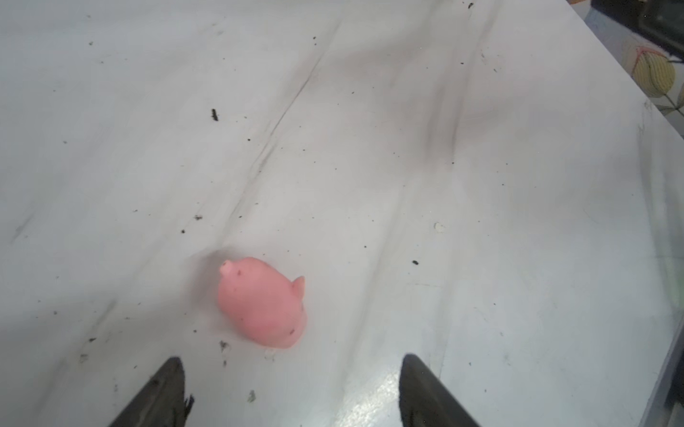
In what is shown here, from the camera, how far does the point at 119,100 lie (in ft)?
0.532

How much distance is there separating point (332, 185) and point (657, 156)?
43.8 cm

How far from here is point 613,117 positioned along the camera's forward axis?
1.393 feet

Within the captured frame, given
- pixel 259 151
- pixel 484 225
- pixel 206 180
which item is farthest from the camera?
pixel 484 225

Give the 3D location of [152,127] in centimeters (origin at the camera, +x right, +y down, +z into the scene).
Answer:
(-10.8, -4.6, 16.7)

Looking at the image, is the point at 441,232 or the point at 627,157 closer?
the point at 441,232

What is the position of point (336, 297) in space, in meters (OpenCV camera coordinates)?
(-0.005, 0.044, 0.188)

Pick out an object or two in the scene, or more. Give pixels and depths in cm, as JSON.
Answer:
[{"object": "small plain pink plastic pig", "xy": [261, 303], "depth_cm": 14.4}]

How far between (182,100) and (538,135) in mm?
326

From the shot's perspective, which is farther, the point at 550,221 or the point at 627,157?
the point at 627,157

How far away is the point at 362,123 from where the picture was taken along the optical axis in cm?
24.1

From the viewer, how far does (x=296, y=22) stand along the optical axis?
0.802ft

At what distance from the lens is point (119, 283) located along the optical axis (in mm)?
139

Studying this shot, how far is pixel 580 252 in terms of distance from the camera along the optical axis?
305 mm

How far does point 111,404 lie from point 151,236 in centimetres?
6.8

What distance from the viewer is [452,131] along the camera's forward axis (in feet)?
0.933

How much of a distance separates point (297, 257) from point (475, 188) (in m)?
0.162

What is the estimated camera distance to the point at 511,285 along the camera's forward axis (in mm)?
255
